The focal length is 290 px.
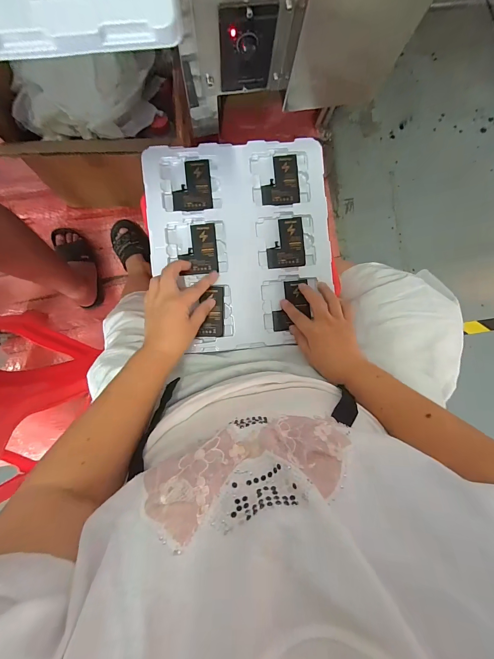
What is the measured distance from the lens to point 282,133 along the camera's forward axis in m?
0.99

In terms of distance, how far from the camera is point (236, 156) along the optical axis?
0.45 meters

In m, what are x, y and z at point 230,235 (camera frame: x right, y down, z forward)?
(-0.025, -0.147, 0.455)

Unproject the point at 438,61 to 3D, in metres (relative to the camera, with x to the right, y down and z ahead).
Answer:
(0.643, -0.897, 0.980)

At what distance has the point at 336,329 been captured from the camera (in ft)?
1.32

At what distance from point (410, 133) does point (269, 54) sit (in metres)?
0.93

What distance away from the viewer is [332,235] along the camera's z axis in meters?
0.99

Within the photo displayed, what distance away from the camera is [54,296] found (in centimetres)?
92.7

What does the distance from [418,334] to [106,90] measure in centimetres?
73.9

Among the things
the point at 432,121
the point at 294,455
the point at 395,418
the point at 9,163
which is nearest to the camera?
the point at 294,455

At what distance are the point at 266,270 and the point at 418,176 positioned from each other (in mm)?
904

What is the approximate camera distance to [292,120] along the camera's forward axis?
0.96m

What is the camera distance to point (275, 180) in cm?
46.3

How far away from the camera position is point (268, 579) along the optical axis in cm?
13.9

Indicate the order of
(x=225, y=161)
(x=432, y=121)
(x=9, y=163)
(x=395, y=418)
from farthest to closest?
(x=432, y=121), (x=9, y=163), (x=225, y=161), (x=395, y=418)

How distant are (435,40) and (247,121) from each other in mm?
658

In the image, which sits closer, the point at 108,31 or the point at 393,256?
the point at 108,31

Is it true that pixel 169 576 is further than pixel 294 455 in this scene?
No

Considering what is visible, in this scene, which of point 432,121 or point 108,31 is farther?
point 432,121

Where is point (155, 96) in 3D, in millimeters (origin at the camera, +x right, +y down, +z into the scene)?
(-207, -527, 663)

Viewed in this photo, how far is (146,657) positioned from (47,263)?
0.80 meters

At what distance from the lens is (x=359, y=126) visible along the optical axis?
95.5 centimetres

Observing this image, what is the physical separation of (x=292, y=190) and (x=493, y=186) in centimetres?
101.4
